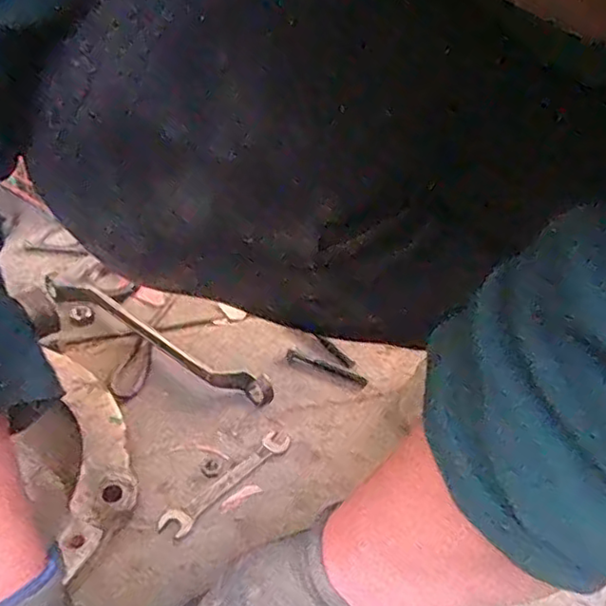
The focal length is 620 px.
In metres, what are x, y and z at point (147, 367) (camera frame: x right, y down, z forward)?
(-0.168, 0.069, 0.674)

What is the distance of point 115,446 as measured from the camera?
572 millimetres

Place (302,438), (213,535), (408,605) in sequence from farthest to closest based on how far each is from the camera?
(302,438), (213,535), (408,605)

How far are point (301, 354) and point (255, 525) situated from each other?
21.2cm

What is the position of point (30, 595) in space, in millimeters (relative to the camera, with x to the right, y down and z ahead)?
(-125, 134, 287)

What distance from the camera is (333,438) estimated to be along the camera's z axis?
62.3cm

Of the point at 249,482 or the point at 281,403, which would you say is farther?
the point at 281,403

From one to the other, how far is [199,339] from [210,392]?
8.9 centimetres

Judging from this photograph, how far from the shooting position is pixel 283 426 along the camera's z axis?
2.064 ft

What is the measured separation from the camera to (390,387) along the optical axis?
0.667 meters

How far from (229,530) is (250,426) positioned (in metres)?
0.113

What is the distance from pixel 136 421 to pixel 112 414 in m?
0.024

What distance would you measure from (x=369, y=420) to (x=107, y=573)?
0.284 m

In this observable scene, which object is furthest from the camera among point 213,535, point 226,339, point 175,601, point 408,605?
point 226,339

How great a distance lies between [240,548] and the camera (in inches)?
20.75

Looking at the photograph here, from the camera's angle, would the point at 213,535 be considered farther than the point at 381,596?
Yes

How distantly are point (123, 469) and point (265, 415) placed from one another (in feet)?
0.492

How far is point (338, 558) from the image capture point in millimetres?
331

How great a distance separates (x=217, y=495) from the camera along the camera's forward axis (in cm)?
56.3

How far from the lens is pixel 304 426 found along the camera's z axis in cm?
63.0

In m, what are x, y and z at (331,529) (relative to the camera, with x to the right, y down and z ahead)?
(0.016, 0.128, 0.353)

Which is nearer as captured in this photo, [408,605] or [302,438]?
[408,605]

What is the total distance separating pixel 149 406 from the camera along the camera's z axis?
25.00 inches
